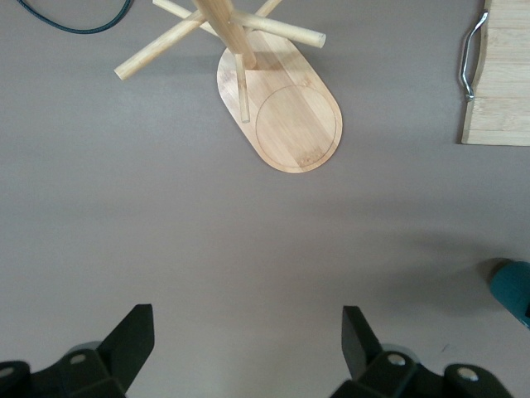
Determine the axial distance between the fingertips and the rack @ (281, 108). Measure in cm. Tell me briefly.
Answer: Roughly 32.6 cm.
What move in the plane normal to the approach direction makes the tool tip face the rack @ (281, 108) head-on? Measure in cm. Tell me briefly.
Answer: About 3.1 cm right and 17.4 cm up.
